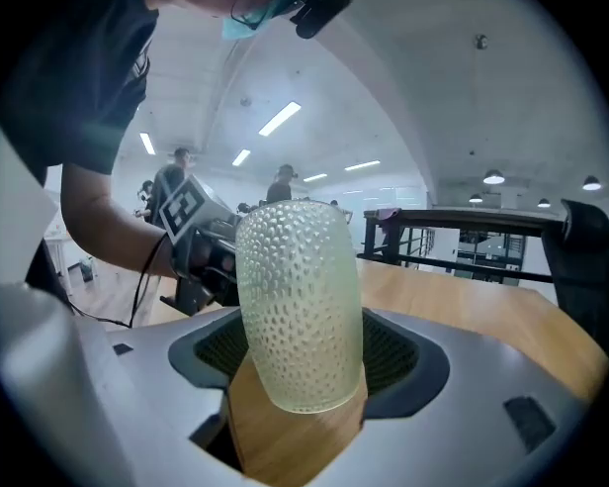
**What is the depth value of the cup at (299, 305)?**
I'd say 6 centimetres.

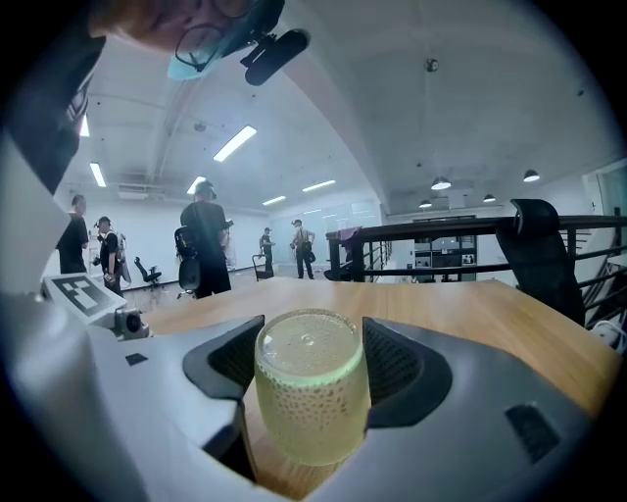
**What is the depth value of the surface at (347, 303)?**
I'd say 47 centimetres.

